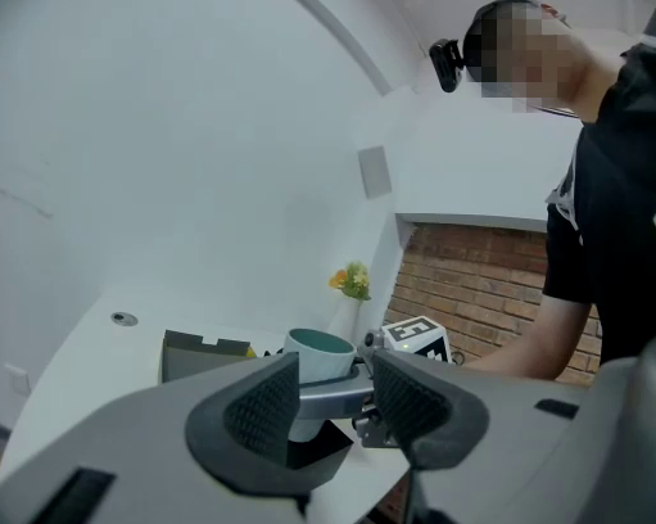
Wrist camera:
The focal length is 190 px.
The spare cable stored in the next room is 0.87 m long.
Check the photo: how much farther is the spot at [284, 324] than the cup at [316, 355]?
21 inches
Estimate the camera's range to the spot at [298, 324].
29 inches
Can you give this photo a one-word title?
Gripper
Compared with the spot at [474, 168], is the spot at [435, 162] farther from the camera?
yes
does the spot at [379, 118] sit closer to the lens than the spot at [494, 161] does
no
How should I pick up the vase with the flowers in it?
Gently, keeping it upright
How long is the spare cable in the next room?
The spare cable is 0.87 m long.
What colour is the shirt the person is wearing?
Black
